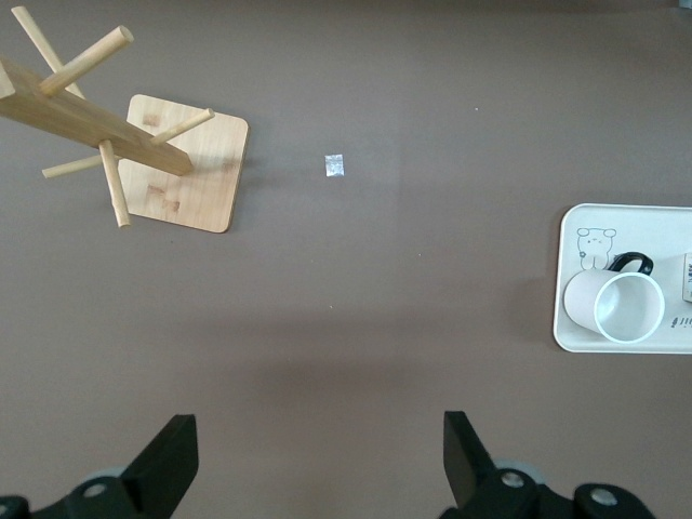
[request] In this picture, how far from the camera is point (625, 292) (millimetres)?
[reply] Point (625, 292) sits about 598 mm away.
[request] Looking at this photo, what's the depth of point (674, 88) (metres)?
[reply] The camera is 0.599 m from point (674, 88).
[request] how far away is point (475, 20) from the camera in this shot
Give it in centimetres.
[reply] Somewhere near 57.7 cm.
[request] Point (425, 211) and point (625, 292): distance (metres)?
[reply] roughly 0.311 m
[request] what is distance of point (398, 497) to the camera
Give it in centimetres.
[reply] Approximately 63.0 cm.
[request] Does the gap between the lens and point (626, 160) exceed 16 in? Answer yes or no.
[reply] Yes
